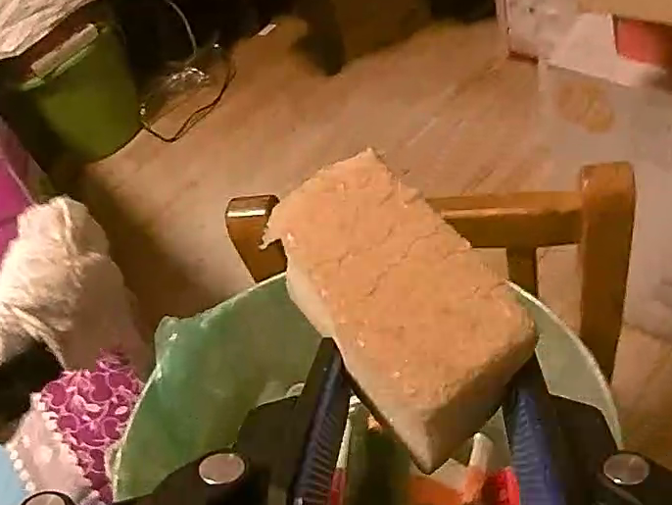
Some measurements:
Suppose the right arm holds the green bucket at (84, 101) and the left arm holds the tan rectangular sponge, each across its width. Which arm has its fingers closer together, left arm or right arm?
left arm
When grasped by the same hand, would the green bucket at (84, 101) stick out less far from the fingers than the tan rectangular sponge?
no
